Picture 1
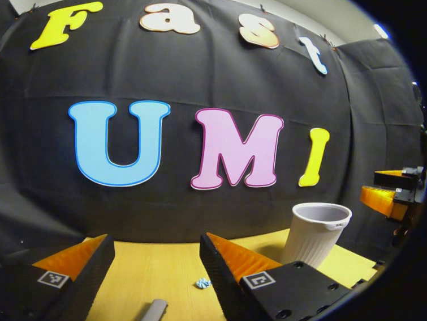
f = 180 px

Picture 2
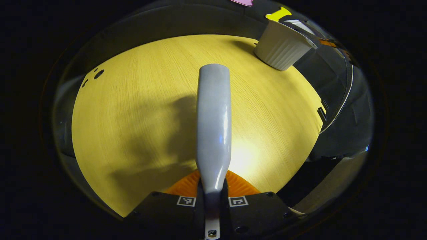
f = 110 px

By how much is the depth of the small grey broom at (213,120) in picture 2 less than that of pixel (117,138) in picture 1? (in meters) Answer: 0.331 metres
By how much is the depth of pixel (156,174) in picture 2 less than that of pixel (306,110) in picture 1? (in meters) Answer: 0.538 metres
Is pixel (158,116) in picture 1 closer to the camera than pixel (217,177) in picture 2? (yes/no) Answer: no
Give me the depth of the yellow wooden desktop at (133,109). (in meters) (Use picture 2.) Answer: about 0.153 metres
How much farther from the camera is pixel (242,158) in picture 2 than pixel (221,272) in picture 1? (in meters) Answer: 0.074 metres
